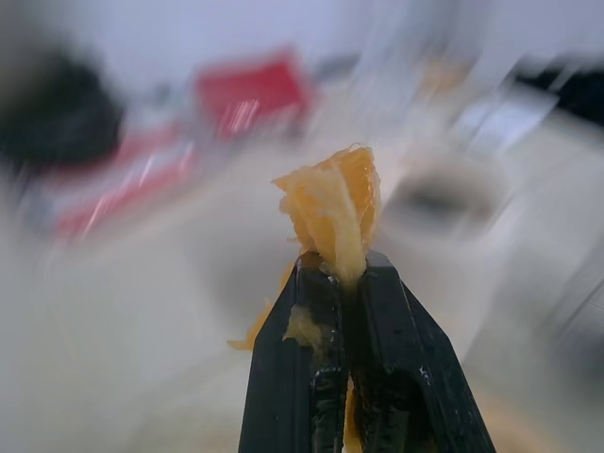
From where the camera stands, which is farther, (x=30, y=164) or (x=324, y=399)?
(x=30, y=164)

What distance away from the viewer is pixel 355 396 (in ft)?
0.225

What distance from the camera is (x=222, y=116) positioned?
1.465ft

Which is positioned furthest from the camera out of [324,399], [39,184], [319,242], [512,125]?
[512,125]

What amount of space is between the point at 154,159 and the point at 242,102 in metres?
0.130

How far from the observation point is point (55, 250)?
0.335 m

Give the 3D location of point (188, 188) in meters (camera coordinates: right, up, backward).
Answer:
(-0.123, 0.043, -0.410)

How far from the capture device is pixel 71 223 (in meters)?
0.345

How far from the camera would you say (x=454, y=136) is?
53.0 cm

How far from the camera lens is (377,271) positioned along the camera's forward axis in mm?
74

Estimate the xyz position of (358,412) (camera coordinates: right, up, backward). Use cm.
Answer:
(1.0, -3.4, -6.8)

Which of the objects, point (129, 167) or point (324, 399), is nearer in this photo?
point (324, 399)

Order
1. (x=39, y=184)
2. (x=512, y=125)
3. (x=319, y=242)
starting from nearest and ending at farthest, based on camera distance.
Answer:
1. (x=319, y=242)
2. (x=39, y=184)
3. (x=512, y=125)

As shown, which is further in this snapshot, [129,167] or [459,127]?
[459,127]

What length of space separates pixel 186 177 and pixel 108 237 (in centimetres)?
10.6

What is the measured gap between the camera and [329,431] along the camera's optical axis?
62 millimetres

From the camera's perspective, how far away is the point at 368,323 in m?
0.064

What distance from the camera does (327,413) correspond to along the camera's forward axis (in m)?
0.060

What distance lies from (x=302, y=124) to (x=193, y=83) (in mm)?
149

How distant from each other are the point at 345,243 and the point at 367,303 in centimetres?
1.4

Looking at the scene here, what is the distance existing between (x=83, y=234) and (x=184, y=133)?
15.4 centimetres

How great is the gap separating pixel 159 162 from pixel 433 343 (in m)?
0.377

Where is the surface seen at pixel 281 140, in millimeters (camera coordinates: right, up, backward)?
(-25, 113, -485)
